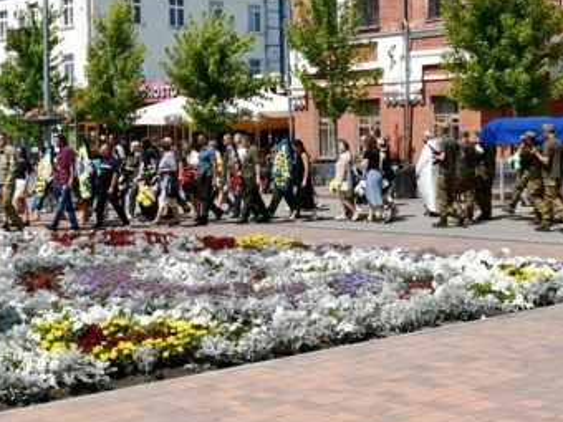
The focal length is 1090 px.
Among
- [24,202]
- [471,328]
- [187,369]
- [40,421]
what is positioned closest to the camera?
[40,421]

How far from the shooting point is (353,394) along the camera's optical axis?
6.91m

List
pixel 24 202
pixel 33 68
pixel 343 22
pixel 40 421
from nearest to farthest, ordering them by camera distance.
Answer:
pixel 40 421
pixel 24 202
pixel 343 22
pixel 33 68

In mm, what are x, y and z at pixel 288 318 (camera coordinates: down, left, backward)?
(821, -48, -8486)

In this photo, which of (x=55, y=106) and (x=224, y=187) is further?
(x=55, y=106)

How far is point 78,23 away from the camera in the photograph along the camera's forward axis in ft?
148

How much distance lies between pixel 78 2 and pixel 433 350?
39.1 metres

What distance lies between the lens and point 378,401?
6.75 metres

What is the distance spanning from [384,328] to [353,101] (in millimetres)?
23542

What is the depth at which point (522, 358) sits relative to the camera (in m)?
8.08

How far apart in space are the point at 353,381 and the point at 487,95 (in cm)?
2100

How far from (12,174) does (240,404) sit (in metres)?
13.1

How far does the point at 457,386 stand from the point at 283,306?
7.65 feet

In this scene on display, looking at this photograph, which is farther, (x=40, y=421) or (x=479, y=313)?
(x=479, y=313)

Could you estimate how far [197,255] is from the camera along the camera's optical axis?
12803 mm

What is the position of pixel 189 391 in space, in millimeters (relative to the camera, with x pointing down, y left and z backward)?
(1138, 585, -6943)

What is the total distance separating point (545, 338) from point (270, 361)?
2.32 metres

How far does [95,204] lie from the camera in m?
20.8

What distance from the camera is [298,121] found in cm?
3643

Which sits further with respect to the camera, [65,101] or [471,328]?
[65,101]

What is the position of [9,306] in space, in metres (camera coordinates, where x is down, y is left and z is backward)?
(0.82, 2.31, -9.13)

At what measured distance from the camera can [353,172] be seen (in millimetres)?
23337

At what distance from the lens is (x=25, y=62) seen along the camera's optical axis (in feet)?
125
